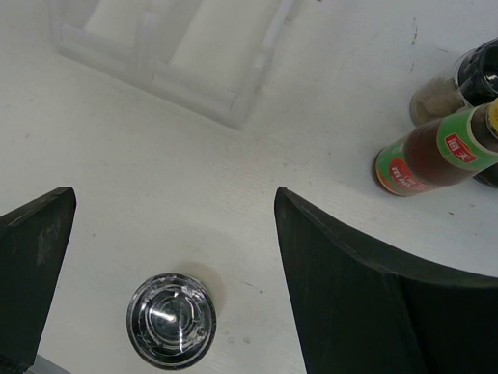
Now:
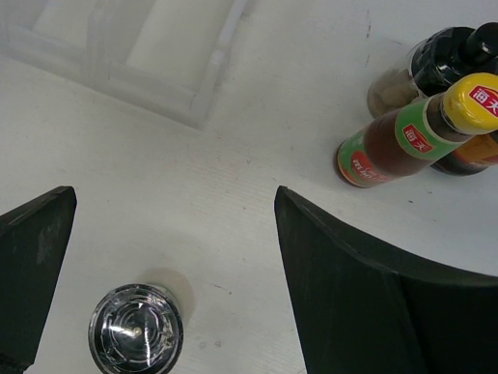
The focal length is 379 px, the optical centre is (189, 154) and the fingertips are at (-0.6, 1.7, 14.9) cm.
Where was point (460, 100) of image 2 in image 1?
out of view
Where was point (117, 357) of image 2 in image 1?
[152, 340]
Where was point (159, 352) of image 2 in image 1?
[192, 340]
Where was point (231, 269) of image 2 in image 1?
[262, 268]
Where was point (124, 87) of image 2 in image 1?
[167, 87]
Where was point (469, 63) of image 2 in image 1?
out of view
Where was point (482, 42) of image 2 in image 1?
out of view
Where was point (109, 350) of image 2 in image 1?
[145, 333]
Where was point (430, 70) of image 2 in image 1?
[478, 79]
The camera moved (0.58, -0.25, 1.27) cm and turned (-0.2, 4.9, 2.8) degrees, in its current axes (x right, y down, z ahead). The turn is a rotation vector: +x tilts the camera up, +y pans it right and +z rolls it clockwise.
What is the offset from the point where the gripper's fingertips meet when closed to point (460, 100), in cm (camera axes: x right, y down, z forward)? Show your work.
Match in image 1: out of view, so can't triangulate
Depth by eye ≈ 20.4 cm
Right of the camera ≈ 14.8 cm
Down from the camera ≈ -2.9 cm
From the fingertips = (right, down, depth) - fingertips = (14.8, -2.9, 20.4) - (-0.6, 1.7, 14.9) = (15.4, -4.6, 5.5) cm
Between the fingers? no
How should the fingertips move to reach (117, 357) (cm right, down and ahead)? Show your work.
Match in image 1: (152, 340)
Lens distortion: small
Corrected for the turn = (152, 340) rotated by (0.2, -4.9, -2.8) degrees = (128, 343)
Parallax in y = 343 - 357 = -14 px
Pixels from centre = 343 - 154 = 189 px
Depth = (focal length × move down - pixels from centre × move ahead) / parallax = (379 × (-0.25) - 189 × 1.27) / (-14) = (-94.75 - 240.03) / (-14) = -334.78 / (-14) = 23.9 cm
Right of the camera = (x - centre x) × depth / focal length = (117 - 189) × 23.9 / 379 = -4.5 cm
Down from the camera = (y - centre y) × depth / focal length = (357 - 154) × 23.9 / 379 = 12.8 cm
From the fingertips = (right, down, depth) - fingertips = (-4.5, 12.8, 23.9) - (-0.6, 1.7, 14.9) = (-3.9, 11.1, 9.0) cm
Between the fingers? no
